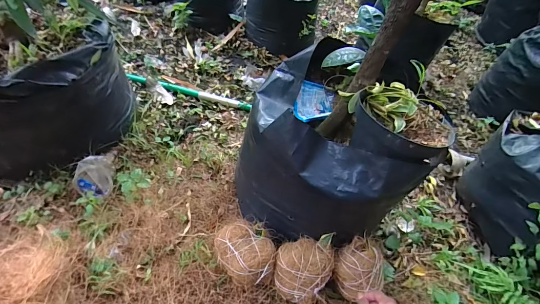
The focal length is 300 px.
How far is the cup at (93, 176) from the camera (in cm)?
65.4
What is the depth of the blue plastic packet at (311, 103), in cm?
60.9
